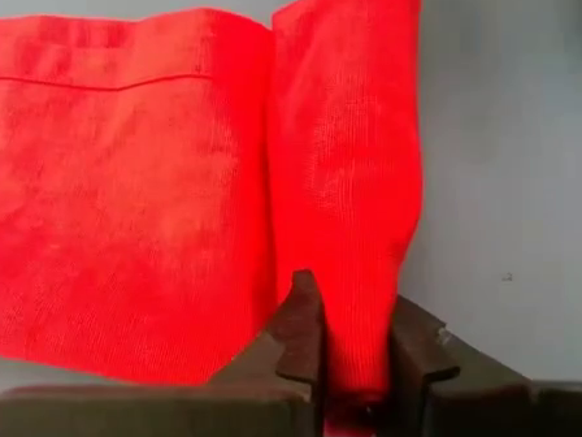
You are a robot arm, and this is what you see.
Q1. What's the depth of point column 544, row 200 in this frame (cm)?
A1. 11.7 cm

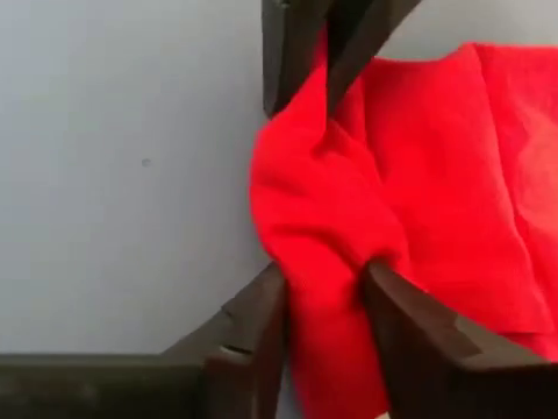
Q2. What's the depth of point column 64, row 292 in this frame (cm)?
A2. 8.7 cm

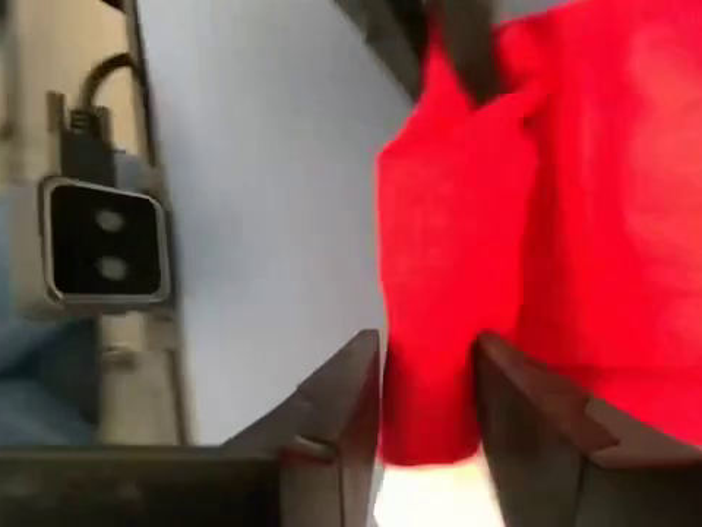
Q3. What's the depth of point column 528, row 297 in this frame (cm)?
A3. 14.0 cm

